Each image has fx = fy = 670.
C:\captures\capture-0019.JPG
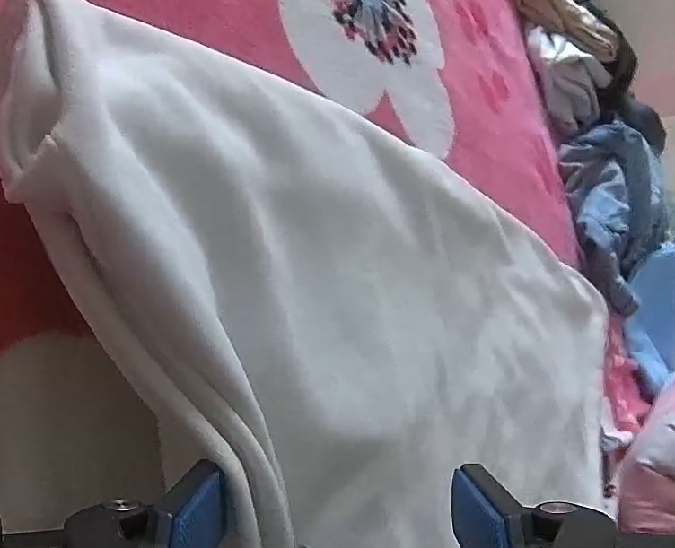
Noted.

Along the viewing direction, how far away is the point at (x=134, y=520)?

9.7cm

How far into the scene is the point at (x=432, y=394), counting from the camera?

29.9cm

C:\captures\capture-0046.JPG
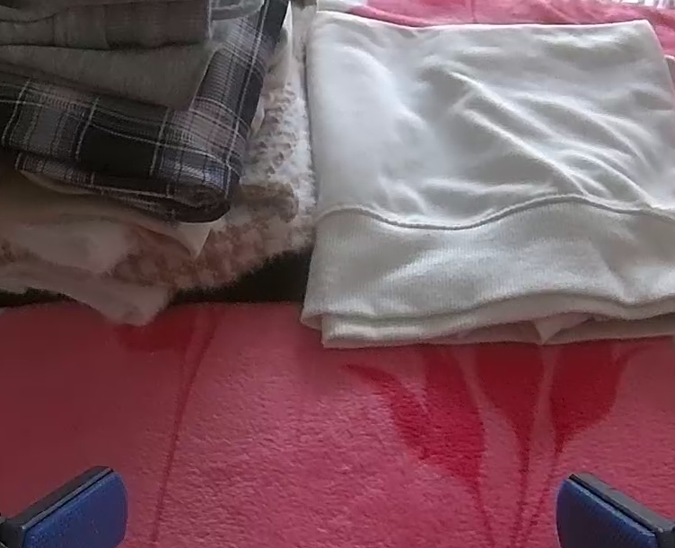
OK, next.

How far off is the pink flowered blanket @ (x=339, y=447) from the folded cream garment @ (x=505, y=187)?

16.9cm

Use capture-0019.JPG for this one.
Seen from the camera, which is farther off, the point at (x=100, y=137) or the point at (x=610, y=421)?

the point at (x=610, y=421)

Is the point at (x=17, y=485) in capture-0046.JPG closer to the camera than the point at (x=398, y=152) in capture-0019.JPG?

yep

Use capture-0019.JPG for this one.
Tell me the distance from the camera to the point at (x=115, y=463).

17.2cm

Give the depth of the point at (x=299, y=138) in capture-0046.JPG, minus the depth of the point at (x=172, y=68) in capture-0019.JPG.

16.0cm

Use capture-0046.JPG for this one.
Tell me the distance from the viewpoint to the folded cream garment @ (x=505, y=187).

35.0cm

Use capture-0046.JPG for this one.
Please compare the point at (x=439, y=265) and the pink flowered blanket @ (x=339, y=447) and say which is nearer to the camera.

the pink flowered blanket @ (x=339, y=447)

